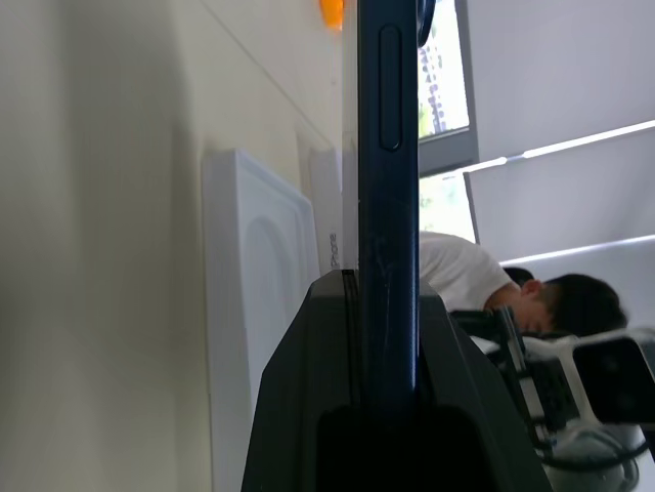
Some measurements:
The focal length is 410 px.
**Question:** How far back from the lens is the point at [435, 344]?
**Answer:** approximately 6.9 centimetres

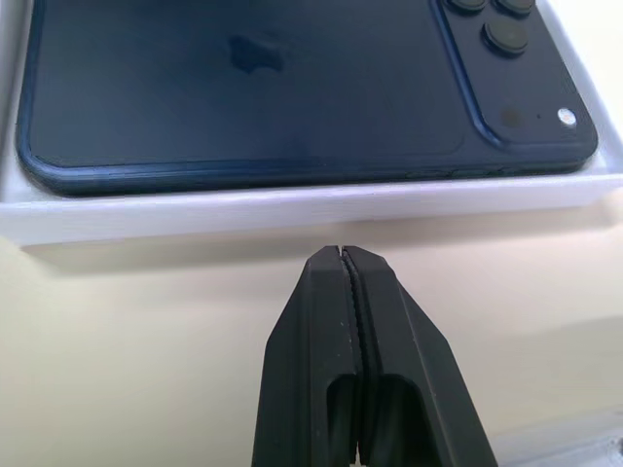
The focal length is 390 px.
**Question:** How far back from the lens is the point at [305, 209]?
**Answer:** approximately 10.0 centimetres

